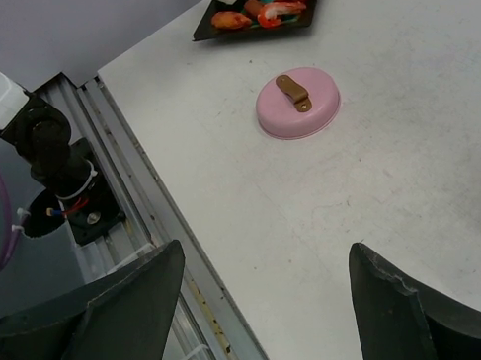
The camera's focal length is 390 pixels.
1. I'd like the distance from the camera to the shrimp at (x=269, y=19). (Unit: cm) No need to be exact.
58 cm
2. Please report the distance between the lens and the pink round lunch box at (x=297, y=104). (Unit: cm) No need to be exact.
47 cm
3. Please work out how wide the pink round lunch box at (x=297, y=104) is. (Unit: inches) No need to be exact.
4 in
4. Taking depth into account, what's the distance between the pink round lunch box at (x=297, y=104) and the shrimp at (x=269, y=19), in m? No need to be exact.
0.20 m
